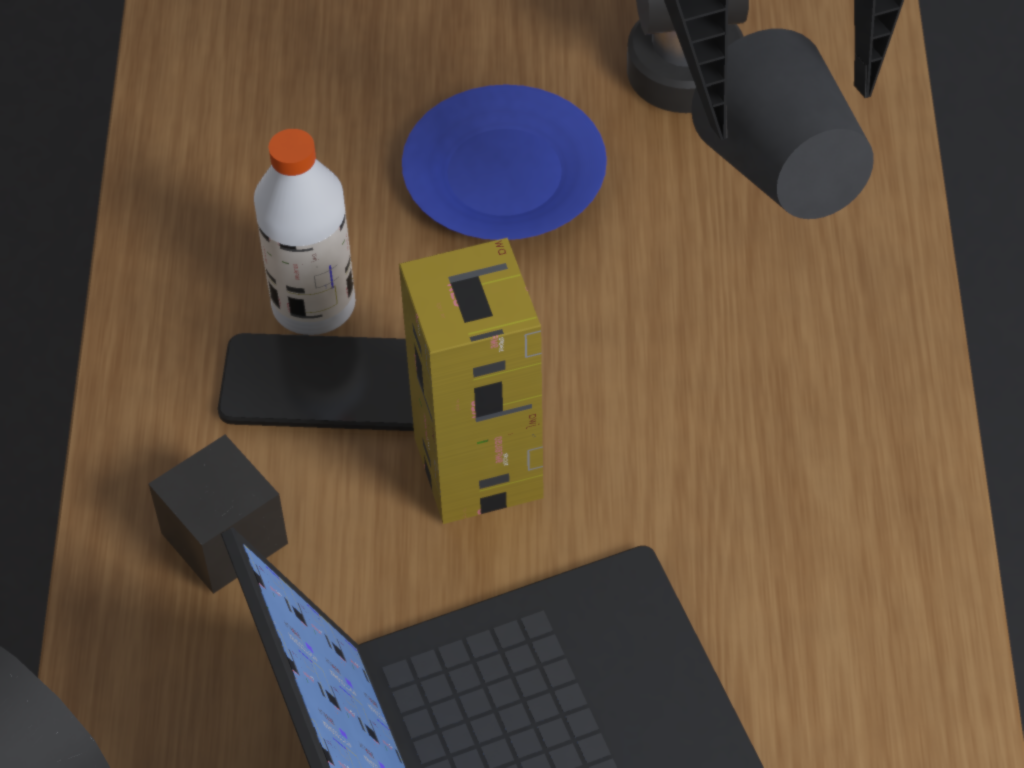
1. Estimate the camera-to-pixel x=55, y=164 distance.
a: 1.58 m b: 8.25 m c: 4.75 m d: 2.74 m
d
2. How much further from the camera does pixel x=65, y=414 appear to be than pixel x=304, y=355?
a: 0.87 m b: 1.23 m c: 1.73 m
a
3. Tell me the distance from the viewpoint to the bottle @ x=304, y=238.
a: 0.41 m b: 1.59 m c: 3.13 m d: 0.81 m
b
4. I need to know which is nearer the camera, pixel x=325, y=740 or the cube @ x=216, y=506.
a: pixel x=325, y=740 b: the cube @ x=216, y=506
a
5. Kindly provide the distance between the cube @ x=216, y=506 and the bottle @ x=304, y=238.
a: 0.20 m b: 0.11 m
a
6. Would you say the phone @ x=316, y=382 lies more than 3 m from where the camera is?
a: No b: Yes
a
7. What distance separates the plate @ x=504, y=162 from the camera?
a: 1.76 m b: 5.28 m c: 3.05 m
a
